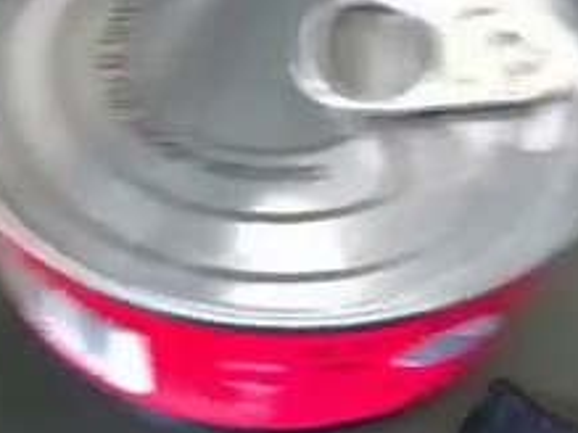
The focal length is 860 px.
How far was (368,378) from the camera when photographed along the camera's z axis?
97 mm

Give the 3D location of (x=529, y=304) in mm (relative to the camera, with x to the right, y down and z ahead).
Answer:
(30, 12, 121)

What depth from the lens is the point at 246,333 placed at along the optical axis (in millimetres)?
86

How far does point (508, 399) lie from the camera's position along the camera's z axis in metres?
0.109

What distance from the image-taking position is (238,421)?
103mm

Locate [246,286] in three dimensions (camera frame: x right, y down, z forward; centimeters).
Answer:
(-0.4, 0.7, 8.7)

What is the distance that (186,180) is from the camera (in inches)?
3.64

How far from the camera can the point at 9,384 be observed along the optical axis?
0.349 feet

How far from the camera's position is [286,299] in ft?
0.284

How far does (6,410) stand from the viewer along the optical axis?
104 mm

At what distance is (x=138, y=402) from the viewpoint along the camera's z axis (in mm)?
106
